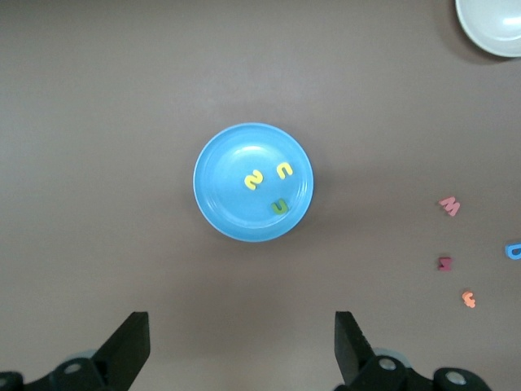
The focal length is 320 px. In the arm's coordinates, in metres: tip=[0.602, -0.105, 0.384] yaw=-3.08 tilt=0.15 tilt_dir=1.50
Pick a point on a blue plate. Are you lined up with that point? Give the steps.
Blue plate: pixel (252, 173)
Where the gripper would land: (261, 182)
Offset right in the picture: about -0.014 m
Offset up in the picture: about 0.016 m
Picture right, in the arm's axes = (cos(yaw), sin(yaw)) = (cos(-3.08), sin(-3.08)) = (-0.998, -0.062)
Picture up, in the arm's axes = (-sin(yaw), cos(yaw)) = (0.062, -0.998)
Move = offset right * picture right + offset up * picture up = -0.014 * (-0.998, -0.062) + 0.016 * (0.062, -0.998) = (0.015, -0.015) m
Target = tip + move = (0.602, -0.105) + (0.015, -0.015) = (0.617, -0.120) m
Distance to move = sqrt(0.015^2 + (-0.015)^2) = 0.021 m
Lined up (within 0.02 m)? 0.021 >= 0.02, so no
